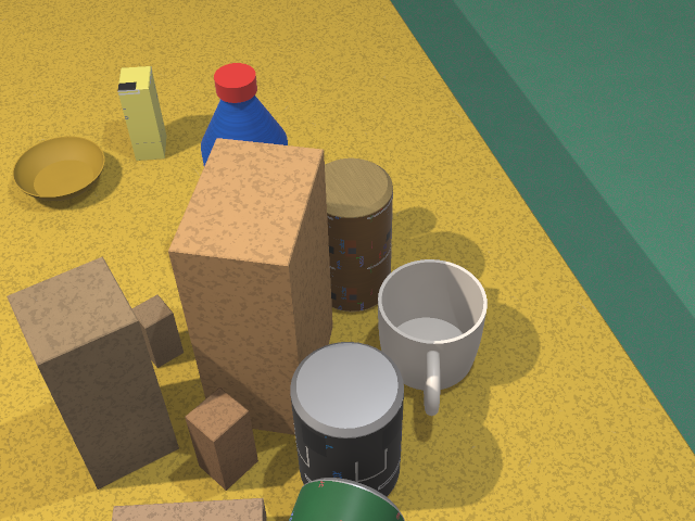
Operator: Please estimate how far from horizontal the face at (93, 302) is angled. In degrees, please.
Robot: 0 deg
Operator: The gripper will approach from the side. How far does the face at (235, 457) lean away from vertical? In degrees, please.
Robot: 0 deg
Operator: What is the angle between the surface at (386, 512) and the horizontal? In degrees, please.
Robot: 44 deg
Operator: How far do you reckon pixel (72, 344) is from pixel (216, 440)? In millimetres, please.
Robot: 119 mm
